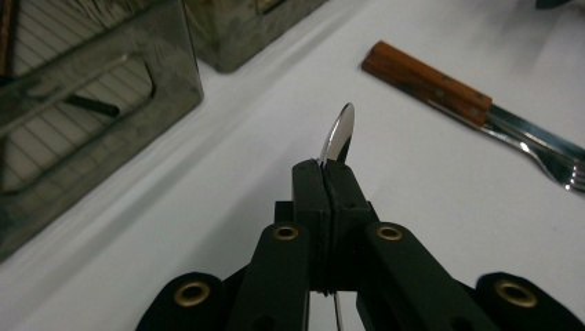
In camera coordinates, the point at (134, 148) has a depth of 17.7 centimeters.
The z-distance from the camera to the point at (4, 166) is 17.0 centimeters.
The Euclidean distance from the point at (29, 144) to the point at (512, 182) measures 30.6 centimeters.
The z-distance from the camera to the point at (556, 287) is 16.5 centimeters.
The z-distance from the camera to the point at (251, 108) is 20.9 centimeters.
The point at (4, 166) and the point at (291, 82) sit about 18.4 centimeters from each other.
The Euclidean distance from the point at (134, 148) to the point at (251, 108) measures 7.9 centimeters.
